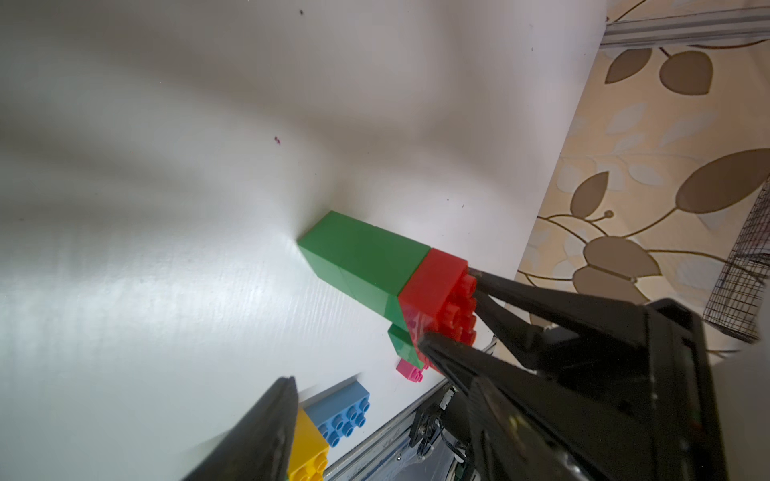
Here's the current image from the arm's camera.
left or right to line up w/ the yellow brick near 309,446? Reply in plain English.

Aligning the TCP with the yellow brick near 309,446 requires a shift to the left.

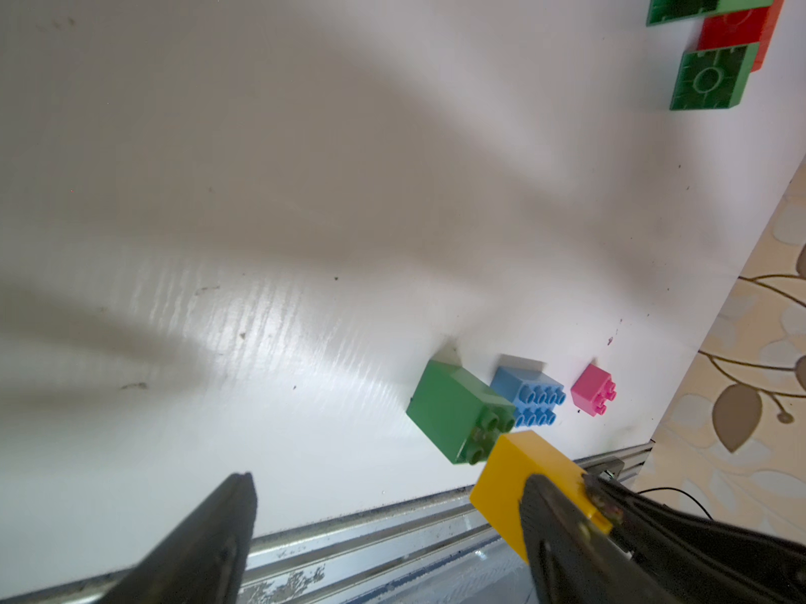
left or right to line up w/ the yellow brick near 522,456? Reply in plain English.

Aligning the TCP with the yellow brick near 522,456 requires a shift to the right.

